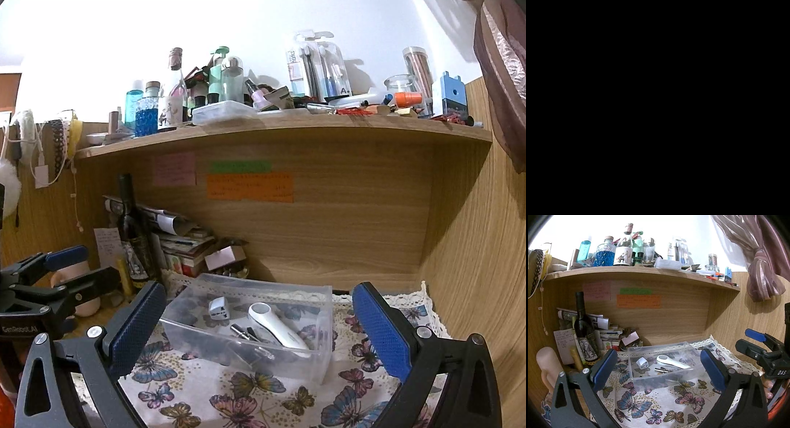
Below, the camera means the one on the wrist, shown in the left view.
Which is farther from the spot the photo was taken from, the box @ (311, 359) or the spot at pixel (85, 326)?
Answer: spot at pixel (85, 326)
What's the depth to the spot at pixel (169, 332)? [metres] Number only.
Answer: 0.294
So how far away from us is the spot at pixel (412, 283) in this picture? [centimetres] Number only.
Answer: 44.2
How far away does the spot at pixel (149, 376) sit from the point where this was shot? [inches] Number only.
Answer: 9.5
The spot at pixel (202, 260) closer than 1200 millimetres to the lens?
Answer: Yes
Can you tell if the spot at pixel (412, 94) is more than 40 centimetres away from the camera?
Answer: No
